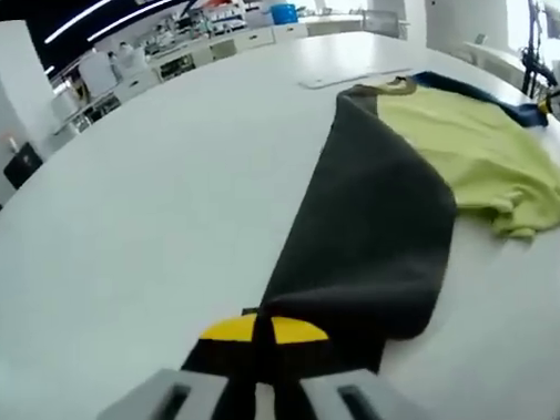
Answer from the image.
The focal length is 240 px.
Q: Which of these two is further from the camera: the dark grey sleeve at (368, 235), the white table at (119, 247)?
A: white table
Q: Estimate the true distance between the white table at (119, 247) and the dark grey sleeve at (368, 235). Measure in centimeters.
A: 24.9
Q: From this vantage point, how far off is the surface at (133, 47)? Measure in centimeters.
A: 378.7
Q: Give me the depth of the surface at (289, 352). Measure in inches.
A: 2.9
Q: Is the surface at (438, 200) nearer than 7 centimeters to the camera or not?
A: no
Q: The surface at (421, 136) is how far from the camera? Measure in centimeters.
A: 23.5
